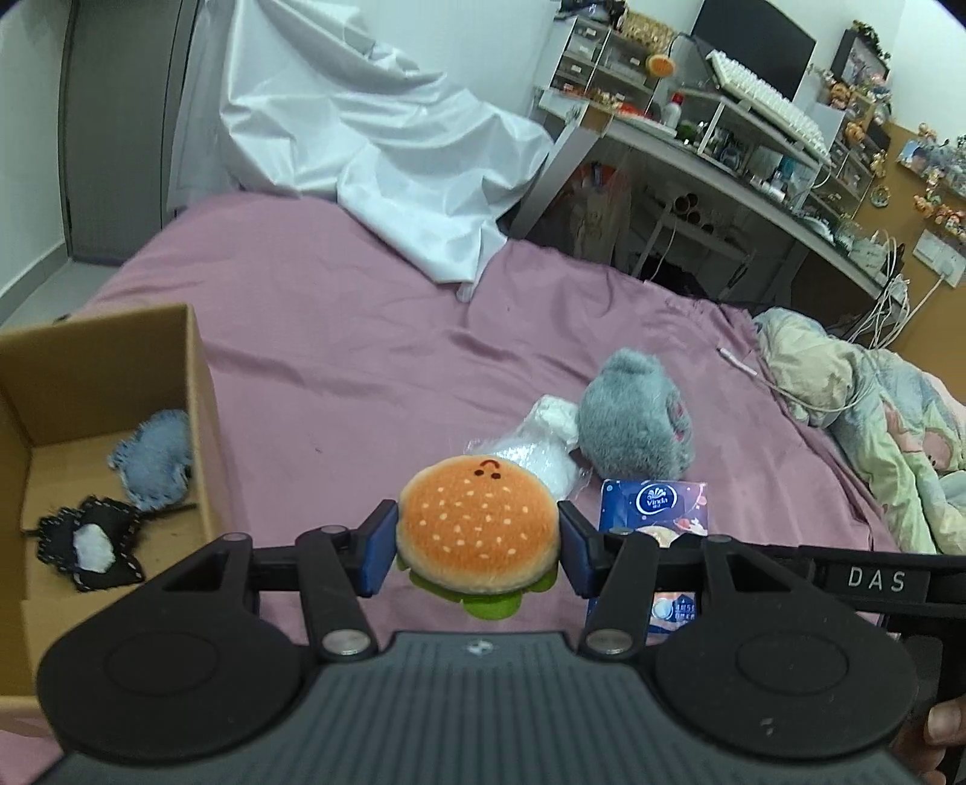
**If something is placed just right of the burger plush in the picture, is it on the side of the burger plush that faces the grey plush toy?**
yes

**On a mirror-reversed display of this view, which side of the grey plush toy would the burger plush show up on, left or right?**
right

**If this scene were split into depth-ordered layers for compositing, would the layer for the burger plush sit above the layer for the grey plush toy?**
yes

